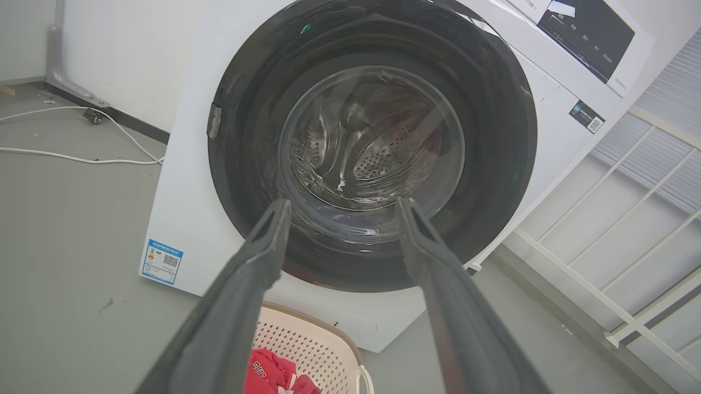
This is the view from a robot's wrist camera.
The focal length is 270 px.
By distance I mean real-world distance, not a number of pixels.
Input: Judging from the image, how far is the point at [511, 179] from the point at [534, 282]? No need to be exact. Reply in plain English.
Output: Looks like 1.70 metres.
Input: Between the point at [534, 282] and the point at [515, 170], which is further from where the shot was taken? Reply in plain English.
Output: The point at [534, 282].
Input: Which object has the greater depth, the point at [555, 33] or the point at [106, 50]? Reply in plain English.
Output: The point at [106, 50] is farther.
Input: For the point at [370, 167] and the point at [511, 179], how much farther from the camera is the first? No need to be exact. Reply in plain English.
Output: Roughly 0.09 metres.
Input: If I'm looking through this camera, how far away is the point at [601, 106]? No need to be exact. Reply in plain English.
Output: Depth: 0.41 metres.
